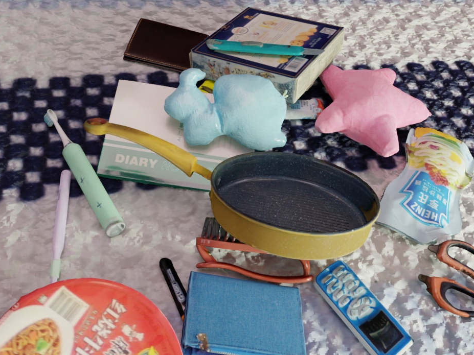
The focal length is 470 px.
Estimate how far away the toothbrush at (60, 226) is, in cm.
56.9
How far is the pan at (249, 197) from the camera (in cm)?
55.6
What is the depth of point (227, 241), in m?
0.531
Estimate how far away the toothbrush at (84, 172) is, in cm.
62.2
